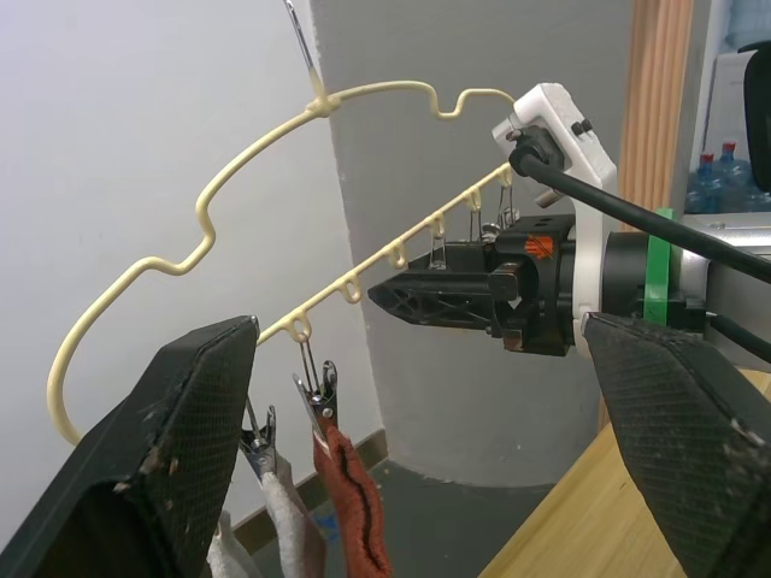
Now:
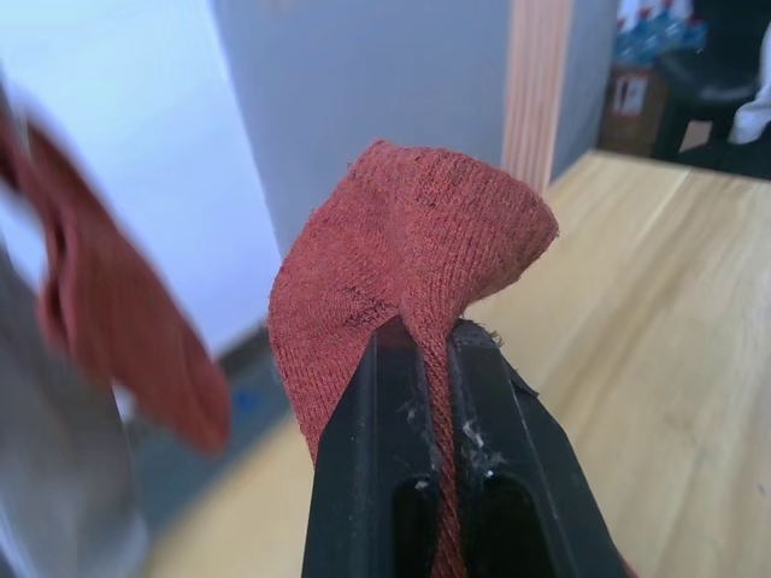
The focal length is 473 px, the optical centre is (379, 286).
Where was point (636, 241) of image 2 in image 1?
hidden
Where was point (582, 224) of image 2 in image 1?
hidden
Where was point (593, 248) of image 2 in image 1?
hidden
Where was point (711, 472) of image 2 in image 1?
out of view
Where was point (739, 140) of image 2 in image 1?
out of view
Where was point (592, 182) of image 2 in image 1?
hidden
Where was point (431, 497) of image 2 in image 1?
on the gripper
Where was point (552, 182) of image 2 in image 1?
hidden
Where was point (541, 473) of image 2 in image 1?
on the gripper
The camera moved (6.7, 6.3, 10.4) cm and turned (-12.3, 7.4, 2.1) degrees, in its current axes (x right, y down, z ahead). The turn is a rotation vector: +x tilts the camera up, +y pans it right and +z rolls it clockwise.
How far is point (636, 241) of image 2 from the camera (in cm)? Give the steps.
Same point in image 1: hidden, so can't triangulate
Depth ~ 37.5 cm
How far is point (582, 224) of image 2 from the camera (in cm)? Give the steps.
Same point in image 1: hidden, so can't triangulate
Depth ~ 40.1 cm
